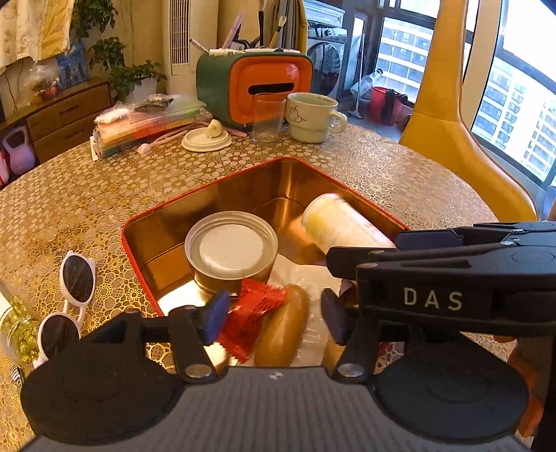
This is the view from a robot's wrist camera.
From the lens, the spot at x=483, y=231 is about 12.4 centimeters away.
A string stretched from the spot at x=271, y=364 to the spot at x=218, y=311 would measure 6.7 centimeters.
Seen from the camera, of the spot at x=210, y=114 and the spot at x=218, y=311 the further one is the spot at x=210, y=114.
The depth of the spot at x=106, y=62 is 106.3 centimeters.
